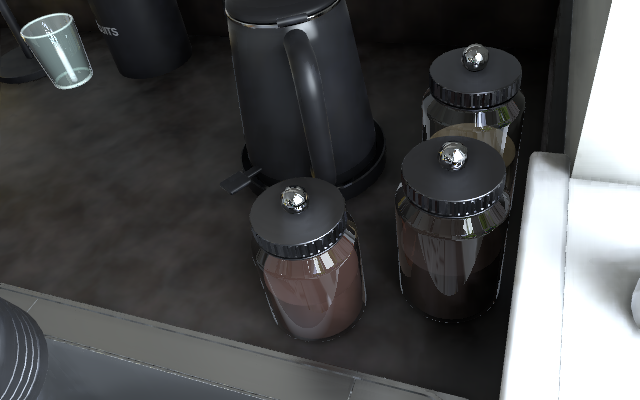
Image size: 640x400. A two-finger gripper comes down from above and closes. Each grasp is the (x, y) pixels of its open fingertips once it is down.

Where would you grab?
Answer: [[422, 77], [527, 77]]

